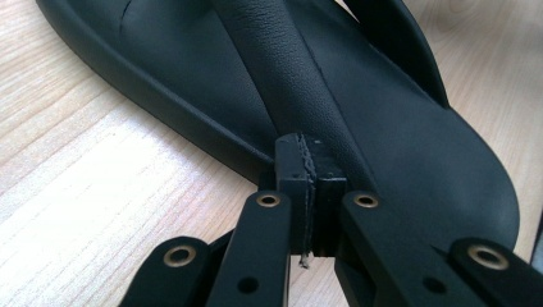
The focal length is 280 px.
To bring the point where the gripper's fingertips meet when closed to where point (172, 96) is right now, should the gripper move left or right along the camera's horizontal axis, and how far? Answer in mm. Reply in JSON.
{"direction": "left", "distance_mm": 47}

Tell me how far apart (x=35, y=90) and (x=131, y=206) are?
0.217 ft

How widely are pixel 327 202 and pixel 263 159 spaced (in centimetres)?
3.4

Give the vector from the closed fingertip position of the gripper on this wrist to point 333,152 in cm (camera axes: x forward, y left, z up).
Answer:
(-1.4, -1.2, 0.2)

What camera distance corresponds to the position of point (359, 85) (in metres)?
0.17

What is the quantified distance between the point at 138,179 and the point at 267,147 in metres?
0.06

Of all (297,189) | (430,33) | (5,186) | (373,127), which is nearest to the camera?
(297,189)

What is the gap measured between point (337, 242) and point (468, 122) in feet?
0.54

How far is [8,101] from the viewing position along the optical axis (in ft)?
0.38

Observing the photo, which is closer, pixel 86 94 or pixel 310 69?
pixel 310 69

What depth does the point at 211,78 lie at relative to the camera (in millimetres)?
125

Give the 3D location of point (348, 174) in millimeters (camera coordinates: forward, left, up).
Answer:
(98, -27, -7)

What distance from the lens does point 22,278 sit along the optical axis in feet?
0.33

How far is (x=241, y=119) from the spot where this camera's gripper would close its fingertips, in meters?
0.03

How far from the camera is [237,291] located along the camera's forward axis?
0.05 meters

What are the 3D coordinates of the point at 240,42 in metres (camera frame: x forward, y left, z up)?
(0.090, 0.010, 0.036)

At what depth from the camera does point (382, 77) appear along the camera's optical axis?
170mm

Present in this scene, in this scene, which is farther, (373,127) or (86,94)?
(373,127)

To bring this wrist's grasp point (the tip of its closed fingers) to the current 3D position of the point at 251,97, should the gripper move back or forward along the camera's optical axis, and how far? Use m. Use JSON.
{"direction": "forward", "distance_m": 0.018}

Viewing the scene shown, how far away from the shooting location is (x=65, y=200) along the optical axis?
0.365 feet

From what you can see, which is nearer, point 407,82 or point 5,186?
point 5,186

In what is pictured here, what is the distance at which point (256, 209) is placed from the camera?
7.0 cm

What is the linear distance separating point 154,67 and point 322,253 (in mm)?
95

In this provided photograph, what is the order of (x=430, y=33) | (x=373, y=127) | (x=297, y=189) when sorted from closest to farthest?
(x=297, y=189) < (x=373, y=127) < (x=430, y=33)

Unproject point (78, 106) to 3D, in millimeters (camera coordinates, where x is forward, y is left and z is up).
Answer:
(123, 86, 21)

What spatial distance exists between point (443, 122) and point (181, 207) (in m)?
0.16

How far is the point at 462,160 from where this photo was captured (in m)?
0.17
